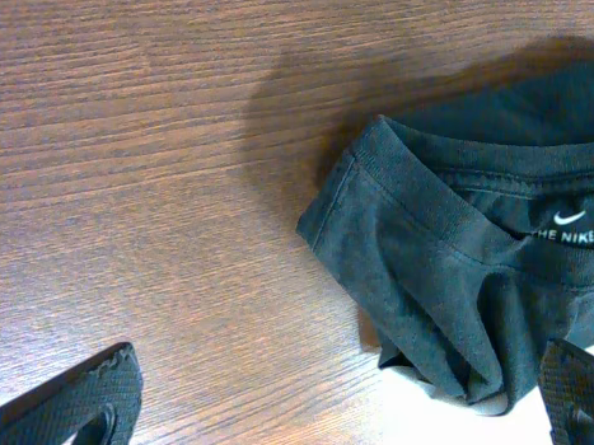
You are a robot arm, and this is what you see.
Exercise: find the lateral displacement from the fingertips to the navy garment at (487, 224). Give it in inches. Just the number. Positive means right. 2.6
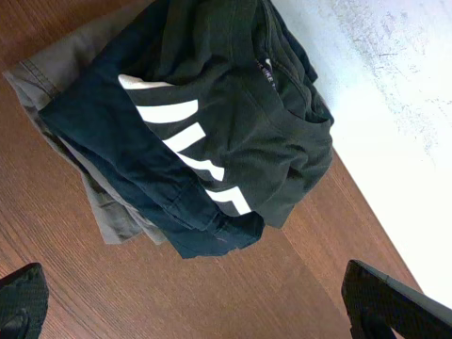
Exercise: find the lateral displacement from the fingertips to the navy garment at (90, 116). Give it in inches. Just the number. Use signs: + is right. -3.9
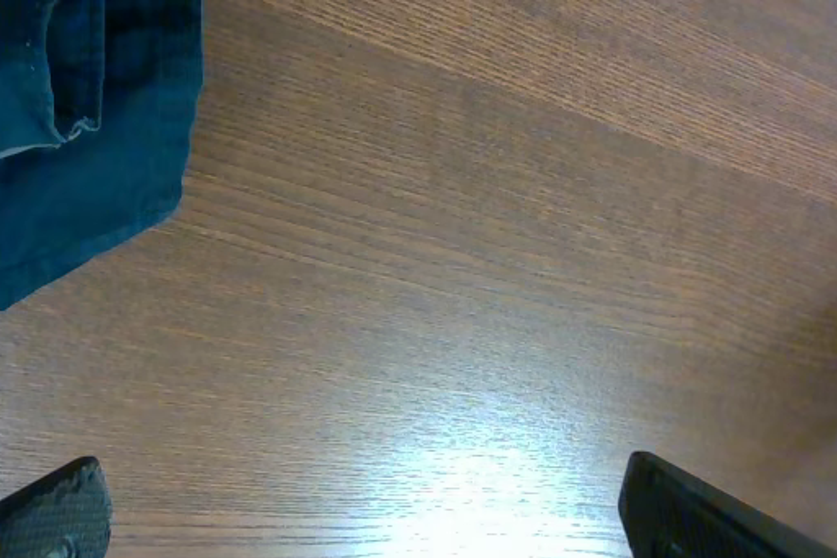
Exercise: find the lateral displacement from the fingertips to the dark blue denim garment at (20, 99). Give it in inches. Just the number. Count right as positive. -3.0
